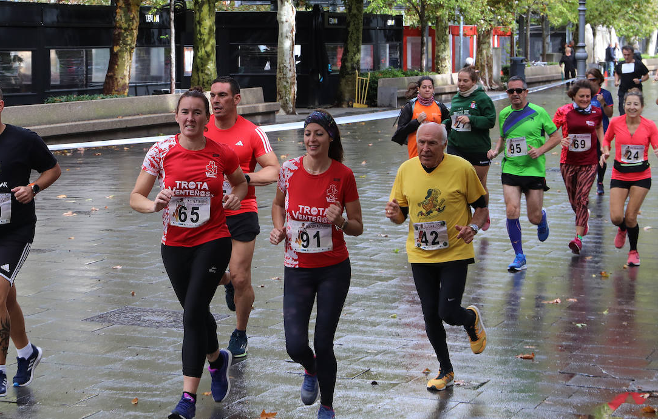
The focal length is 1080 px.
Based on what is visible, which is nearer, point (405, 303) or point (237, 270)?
point (237, 270)

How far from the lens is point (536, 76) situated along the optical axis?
50.5 metres

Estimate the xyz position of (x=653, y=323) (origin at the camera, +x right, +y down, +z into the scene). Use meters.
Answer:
(2.33, 0.82, 7.81)

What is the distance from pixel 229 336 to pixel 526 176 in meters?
3.95

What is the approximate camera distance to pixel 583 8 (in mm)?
33055

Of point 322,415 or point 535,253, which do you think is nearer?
point 322,415

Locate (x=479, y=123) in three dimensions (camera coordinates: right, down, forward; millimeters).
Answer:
(1463, -837, 10462)

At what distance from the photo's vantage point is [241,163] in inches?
271

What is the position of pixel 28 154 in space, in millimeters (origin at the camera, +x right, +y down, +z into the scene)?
(-1757, -319, 6239)

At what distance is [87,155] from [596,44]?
61.2 m

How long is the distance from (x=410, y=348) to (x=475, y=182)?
1.36 m

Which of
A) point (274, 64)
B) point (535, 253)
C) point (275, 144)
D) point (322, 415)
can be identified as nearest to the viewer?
point (322, 415)

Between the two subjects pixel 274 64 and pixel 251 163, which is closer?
pixel 251 163

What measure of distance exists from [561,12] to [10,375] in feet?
162

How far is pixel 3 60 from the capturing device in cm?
2470

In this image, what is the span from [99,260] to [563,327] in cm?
459

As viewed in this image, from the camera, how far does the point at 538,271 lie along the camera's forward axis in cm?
973

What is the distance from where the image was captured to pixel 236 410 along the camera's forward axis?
5801 mm

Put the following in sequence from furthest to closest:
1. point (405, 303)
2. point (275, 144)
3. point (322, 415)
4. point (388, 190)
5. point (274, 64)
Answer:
point (274, 64), point (275, 144), point (388, 190), point (405, 303), point (322, 415)

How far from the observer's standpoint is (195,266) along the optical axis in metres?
5.68

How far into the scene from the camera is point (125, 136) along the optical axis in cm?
2390

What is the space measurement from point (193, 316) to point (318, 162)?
3.42ft

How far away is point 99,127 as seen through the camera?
22.8m
